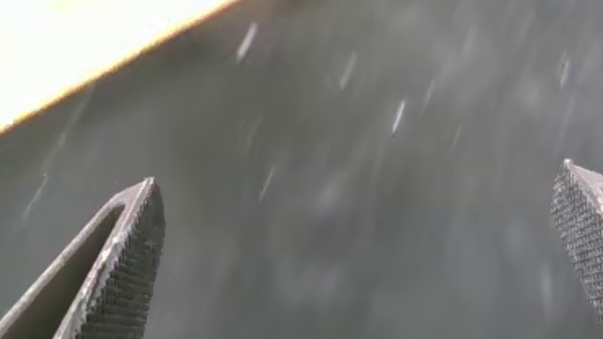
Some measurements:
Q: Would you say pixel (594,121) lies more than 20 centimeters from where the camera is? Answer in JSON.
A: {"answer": true}
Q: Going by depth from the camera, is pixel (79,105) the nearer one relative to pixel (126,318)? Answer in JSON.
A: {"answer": false}
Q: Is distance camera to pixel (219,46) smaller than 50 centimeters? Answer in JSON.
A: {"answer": true}
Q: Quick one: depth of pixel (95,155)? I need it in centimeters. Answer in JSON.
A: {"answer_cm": 27.0}
